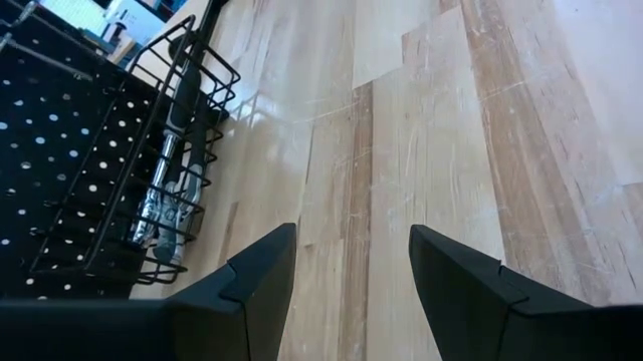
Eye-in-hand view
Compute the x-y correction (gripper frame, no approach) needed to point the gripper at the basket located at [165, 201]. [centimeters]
16.4 to the left and 6.6 down
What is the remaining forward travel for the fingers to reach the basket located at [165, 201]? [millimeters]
189
